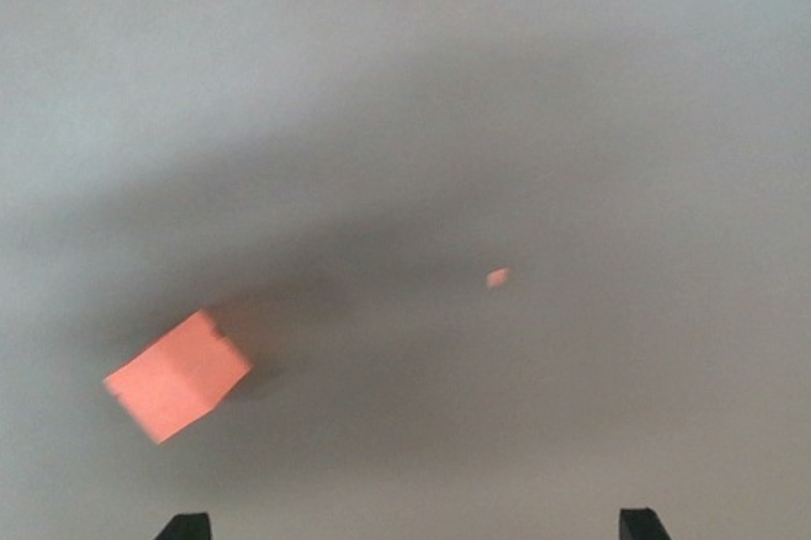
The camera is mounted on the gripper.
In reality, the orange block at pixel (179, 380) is 6 centimeters wide.
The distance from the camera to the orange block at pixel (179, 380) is 47 centimeters.
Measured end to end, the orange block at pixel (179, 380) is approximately 9 centimeters.
